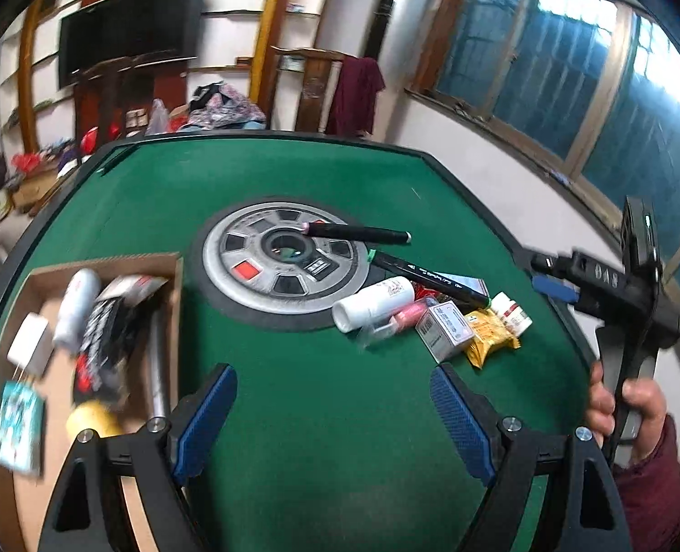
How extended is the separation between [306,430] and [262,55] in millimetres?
2155

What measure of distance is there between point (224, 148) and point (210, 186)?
16.7 cm

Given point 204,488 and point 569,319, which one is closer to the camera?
point 204,488

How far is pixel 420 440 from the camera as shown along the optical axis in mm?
187

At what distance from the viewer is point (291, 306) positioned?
0.831 feet

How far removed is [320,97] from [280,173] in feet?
2.874

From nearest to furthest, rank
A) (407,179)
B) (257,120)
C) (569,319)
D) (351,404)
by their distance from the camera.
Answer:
(351,404)
(569,319)
(407,179)
(257,120)

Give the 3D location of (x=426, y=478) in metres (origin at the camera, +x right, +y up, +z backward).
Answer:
(0.067, -0.153, -0.164)

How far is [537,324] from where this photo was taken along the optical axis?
32.0 centimetres

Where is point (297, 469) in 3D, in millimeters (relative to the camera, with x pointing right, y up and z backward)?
(-29, -131, -155)

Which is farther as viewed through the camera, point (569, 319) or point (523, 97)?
point (523, 97)

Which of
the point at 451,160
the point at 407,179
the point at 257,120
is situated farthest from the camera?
the point at 257,120

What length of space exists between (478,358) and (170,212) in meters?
0.400

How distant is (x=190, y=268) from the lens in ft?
0.844

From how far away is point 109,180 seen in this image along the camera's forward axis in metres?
0.345

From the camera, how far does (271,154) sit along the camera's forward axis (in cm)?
49.7

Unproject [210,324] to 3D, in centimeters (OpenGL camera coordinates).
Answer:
(-11.1, -4.1, -22.1)

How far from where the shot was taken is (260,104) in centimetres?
173.1

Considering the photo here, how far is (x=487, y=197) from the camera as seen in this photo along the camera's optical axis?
1251 millimetres

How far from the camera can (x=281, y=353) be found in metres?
0.219

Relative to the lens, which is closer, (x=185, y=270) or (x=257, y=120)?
(x=185, y=270)

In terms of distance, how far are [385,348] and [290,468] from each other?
13.4cm

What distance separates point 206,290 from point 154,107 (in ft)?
5.893
